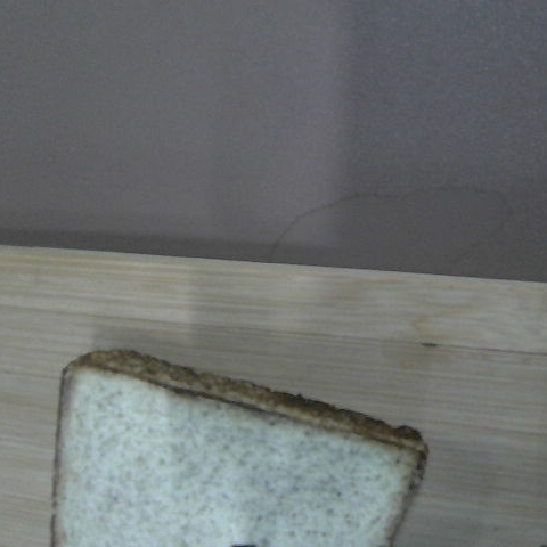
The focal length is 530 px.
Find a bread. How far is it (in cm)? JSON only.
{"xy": [174, 455], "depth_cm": 15.1}
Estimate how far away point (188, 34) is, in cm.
17.5
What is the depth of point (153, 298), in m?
0.17
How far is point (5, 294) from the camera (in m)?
0.18
